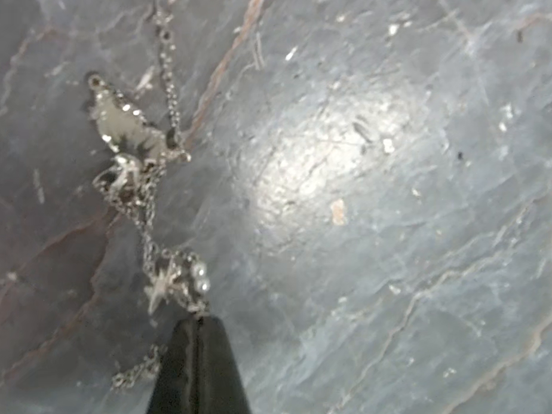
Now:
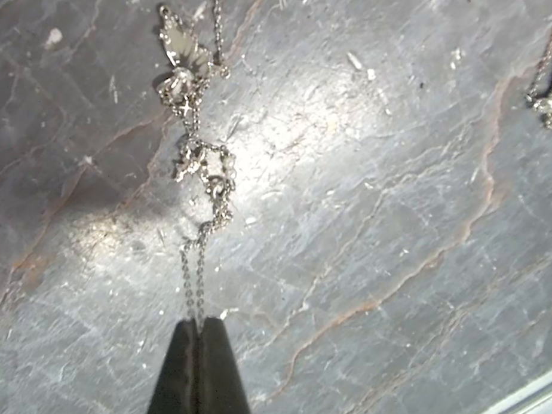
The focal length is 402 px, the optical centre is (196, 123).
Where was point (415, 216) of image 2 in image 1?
[462, 325]
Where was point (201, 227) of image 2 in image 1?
hidden
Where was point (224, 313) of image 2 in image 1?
out of view
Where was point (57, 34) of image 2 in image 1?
out of view
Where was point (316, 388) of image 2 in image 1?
out of view
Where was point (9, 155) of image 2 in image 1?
out of view
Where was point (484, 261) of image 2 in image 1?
out of view
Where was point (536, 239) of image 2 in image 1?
out of view
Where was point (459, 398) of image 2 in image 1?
out of view
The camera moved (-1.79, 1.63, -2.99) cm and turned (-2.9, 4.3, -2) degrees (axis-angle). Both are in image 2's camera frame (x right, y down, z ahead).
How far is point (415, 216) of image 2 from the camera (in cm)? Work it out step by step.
Same point in image 1: (462, 325)
Lens distortion: small, but non-square pixels can throw off triangulation
Depth ≈ 14.8 cm
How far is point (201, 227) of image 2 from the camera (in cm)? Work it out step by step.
Same point in image 1: hidden, so can't triangulate
Depth ≈ 13.3 cm
